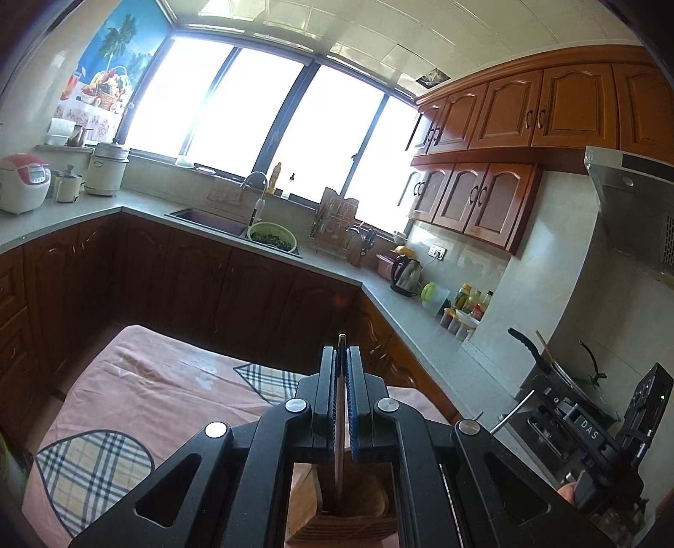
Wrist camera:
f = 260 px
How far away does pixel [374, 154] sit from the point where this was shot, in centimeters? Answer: Roughly 191.0 centimeters.
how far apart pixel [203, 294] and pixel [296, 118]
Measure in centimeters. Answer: Roughly 137.9 centimeters.
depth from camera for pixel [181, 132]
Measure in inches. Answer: Roughly 58.1 inches.
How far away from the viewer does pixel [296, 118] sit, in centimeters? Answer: Roughly 165.5 centimeters.
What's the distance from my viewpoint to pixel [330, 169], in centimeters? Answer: Roughly 184.0 centimeters.
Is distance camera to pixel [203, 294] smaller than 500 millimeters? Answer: No.
